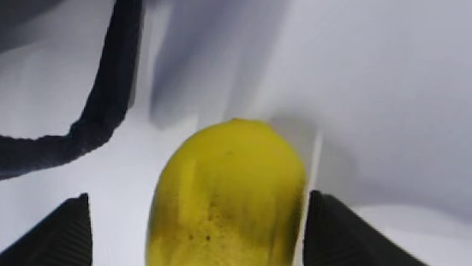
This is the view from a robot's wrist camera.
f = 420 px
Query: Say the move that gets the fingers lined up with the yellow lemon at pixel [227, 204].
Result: 0.3 in to the right and 0.5 in up in the gripper frame.
